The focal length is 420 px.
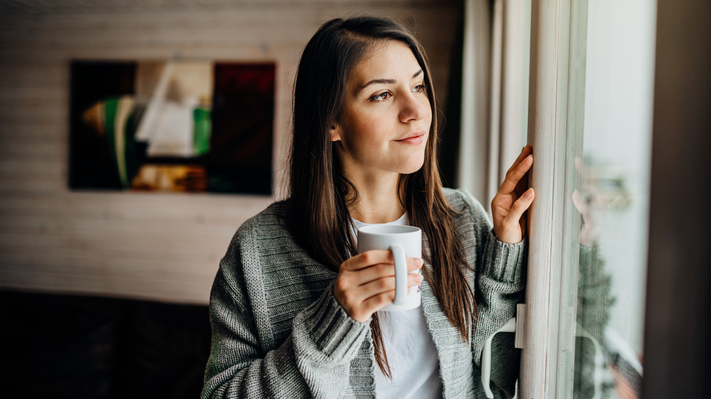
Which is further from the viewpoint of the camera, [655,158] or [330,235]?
[330,235]

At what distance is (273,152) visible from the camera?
9.77 feet

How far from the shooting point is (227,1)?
9.55 ft

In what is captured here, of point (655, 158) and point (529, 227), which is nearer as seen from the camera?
point (655, 158)

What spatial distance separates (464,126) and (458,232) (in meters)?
1.07

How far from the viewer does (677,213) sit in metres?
0.35

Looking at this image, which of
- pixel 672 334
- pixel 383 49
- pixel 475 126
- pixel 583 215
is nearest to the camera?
pixel 672 334

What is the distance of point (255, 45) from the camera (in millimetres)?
2984

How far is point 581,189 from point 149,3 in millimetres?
3224

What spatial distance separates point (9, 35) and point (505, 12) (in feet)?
12.1

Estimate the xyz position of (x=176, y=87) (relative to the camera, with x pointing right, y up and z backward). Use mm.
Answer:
(-1287, 803, -3020)

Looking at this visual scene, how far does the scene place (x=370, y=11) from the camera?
2.76 meters

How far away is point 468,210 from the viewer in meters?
1.01

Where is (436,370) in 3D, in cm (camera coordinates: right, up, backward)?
(17, -36, -89)

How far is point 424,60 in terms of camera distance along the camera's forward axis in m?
0.97

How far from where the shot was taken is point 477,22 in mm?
1941

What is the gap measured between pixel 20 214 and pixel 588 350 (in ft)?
13.3

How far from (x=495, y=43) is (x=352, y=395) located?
1.60 meters

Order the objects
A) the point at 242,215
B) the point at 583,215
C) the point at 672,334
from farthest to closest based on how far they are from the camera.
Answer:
the point at 242,215 → the point at 583,215 → the point at 672,334

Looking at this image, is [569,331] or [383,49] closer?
[569,331]

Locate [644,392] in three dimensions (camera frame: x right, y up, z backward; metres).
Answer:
(0.26, -0.17, -0.38)

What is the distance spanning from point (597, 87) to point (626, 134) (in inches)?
5.5

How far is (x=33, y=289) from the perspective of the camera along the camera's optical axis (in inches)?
133
